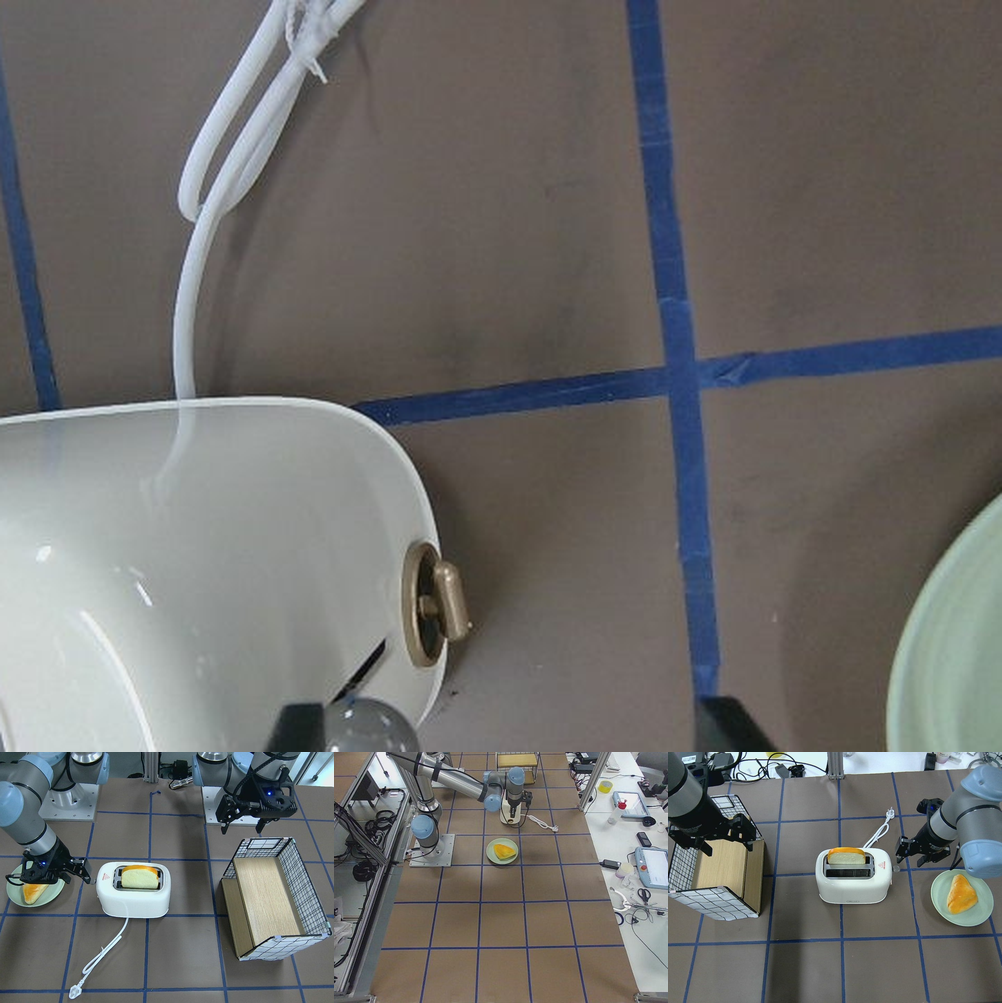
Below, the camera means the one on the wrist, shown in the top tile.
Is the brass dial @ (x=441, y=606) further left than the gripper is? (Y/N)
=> Y
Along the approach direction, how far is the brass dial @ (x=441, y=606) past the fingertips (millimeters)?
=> 112 mm
